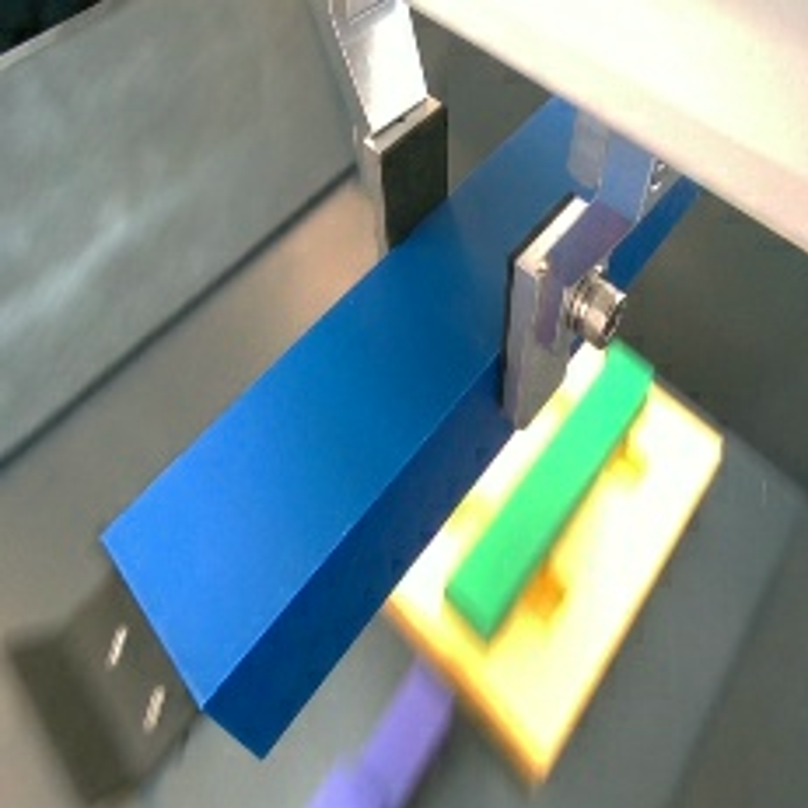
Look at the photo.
The span of the green bar at 491,578 along its longest direction is 20.3 cm.
The depth of the yellow board at 547,662 is 34.9 cm.
Relative to the camera, the green bar at 491,578 sits at a depth of 34.5 cm.
